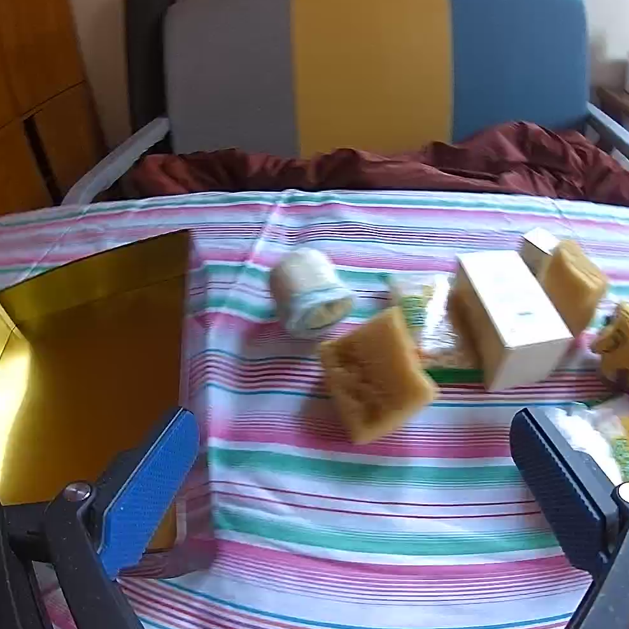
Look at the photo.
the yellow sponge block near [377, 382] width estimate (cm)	5.8
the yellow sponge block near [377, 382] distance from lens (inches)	9.0
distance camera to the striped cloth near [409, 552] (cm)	18.3
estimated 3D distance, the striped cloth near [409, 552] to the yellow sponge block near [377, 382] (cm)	10.4
